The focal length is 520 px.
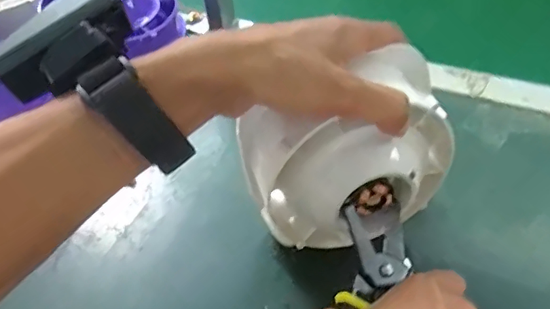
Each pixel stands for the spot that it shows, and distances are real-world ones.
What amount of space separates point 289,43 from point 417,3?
74.3 cm

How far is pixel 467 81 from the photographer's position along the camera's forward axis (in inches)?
20.11

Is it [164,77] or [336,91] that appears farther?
[336,91]

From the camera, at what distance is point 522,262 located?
14.75 inches

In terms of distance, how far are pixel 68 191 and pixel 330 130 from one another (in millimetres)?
146

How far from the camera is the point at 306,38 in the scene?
27.4cm

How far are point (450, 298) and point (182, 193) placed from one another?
23.4cm

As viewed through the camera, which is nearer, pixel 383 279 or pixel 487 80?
pixel 383 279

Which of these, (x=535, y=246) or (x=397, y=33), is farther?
(x=535, y=246)

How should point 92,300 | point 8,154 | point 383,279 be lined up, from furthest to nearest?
1. point 92,300
2. point 383,279
3. point 8,154

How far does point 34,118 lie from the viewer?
236 millimetres

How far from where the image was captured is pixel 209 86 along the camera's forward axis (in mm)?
256

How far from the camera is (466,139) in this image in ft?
1.495

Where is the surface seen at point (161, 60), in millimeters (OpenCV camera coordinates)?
(-53, -44, 245)

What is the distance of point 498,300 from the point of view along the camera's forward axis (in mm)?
349

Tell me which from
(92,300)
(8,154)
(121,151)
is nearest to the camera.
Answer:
(8,154)

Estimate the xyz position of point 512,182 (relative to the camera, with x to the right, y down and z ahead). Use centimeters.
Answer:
(19.5, 2.3, 42.9)

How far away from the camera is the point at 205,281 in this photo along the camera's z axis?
38.2 centimetres

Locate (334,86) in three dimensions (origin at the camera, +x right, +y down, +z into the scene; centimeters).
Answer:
(3.1, -3.6, 27.3)

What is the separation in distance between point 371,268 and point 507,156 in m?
0.208

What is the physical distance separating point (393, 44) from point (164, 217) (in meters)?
0.222

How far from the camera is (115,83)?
9.48 inches

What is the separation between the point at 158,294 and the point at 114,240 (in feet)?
0.198
